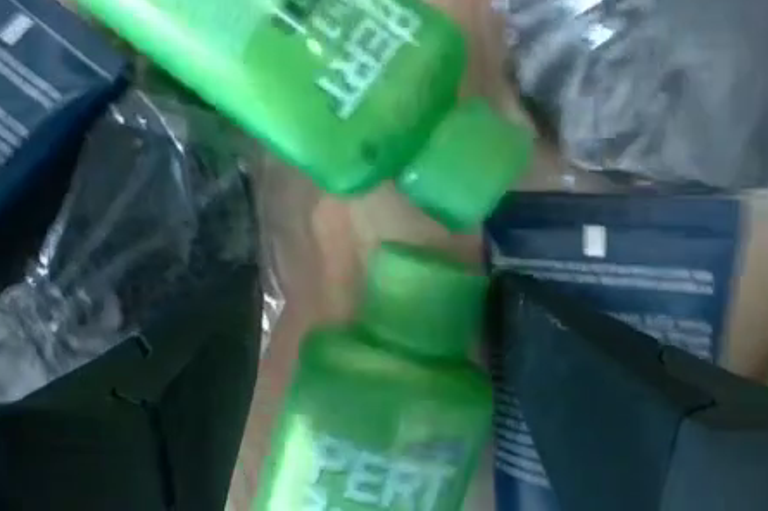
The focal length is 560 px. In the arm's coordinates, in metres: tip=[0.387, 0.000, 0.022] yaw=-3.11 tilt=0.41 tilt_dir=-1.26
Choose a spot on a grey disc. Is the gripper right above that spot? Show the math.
Grey disc: at (687, 45)
Where the gripper would land: (381, 302)
Offset right in the image ≈ 0.055 m
Offset up in the image ≈ 0.046 m
Image right, in the arm's axes = (cos(yaw), sin(yaw)) = (cos(-3.11), sin(-3.11)) = (-1.000, -0.032)
Image up, in the arm's axes = (-sin(yaw), cos(yaw)) = (0.032, -1.000)
Move = offset right * image right + offset up * image up = 0.055 * (-1.000, -0.032) + 0.046 * (0.032, -1.000) = (-0.054, -0.048) m
Target = tip + move = (0.387, 0.000) + (-0.054, -0.048) = (0.333, -0.048) m
Distance to move = sqrt((-0.054)^2 + (-0.048)^2) = 0.072 m
Lined up (within 0.02 m)? 0.072 >= 0.02, so no
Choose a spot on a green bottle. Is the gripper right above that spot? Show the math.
Green bottle: at (377, 406)
Where the gripper would land: (381, 302)
Offset right in the image ≈ -0.001 m
Offset up in the image ≈ -0.016 m
Image right, in the arm's axes = (cos(yaw), sin(yaw)) = (cos(-3.11), sin(-3.11)) = (-1.000, -0.032)
Image up, in the arm's axes = (-sin(yaw), cos(yaw)) = (0.032, -1.000)
Move = offset right * image right + offset up * image up = -0.001 * (-1.000, -0.032) + (-0.016) * (0.032, -1.000) = (0.000, 0.016) m
Target = tip + move = (0.387, 0.000) + (0.000, 0.016) = (0.387, 0.016) m
Distance to move = sqrt(0.000^2 + 0.016^2) = 0.016 m
Lined up (within 0.02 m)? 0.016 < 0.02, so yes
